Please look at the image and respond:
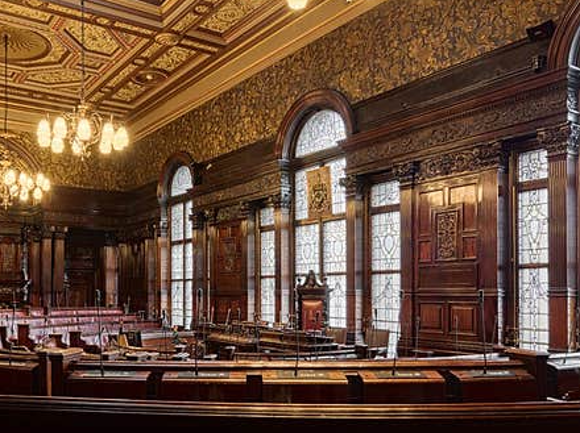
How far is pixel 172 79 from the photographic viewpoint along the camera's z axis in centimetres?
1285

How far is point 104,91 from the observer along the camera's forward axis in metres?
13.6

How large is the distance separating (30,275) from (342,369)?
12102mm

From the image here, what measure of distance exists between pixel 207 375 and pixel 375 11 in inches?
258

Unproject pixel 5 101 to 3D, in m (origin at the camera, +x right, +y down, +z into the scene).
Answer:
(-6.78, -2.72, 13.87)

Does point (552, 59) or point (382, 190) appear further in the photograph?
point (382, 190)

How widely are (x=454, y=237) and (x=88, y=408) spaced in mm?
6148

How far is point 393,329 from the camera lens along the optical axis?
27.9 feet

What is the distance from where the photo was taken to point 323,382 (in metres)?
3.66

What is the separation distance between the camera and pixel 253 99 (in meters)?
11.3

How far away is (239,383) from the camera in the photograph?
3.66m

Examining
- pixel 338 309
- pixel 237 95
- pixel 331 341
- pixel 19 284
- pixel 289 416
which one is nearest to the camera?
pixel 289 416

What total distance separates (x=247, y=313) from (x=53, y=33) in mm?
6261

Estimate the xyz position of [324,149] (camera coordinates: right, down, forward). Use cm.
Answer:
(52, -107, 983)

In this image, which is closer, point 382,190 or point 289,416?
point 289,416

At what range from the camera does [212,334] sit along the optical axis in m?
9.42

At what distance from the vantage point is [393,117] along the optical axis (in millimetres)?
8386

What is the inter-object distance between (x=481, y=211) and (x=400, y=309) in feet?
5.86

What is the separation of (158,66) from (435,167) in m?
6.63

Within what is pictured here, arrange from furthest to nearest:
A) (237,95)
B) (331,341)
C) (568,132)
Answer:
(237,95), (331,341), (568,132)

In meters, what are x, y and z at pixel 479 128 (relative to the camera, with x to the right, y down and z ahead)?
(2.12, -1.03, 7.34)

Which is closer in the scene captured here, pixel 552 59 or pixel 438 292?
pixel 552 59

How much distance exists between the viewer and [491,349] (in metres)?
6.88
